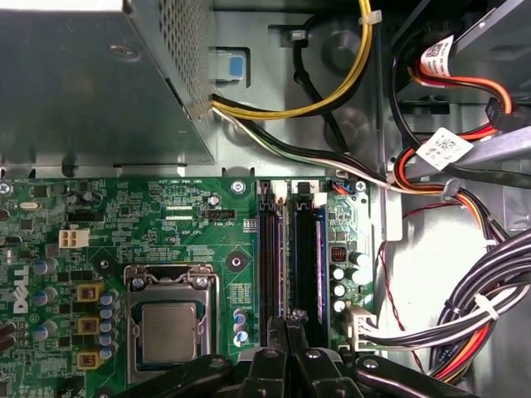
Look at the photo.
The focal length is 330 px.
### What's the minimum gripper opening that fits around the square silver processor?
3.0 cm

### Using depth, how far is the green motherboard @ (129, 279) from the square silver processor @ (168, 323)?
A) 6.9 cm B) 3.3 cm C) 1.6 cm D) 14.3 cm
B

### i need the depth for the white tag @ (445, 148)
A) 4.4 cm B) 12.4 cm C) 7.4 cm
B

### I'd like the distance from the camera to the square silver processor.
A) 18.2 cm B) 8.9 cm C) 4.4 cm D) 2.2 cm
A

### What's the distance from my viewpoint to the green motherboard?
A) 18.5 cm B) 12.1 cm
A

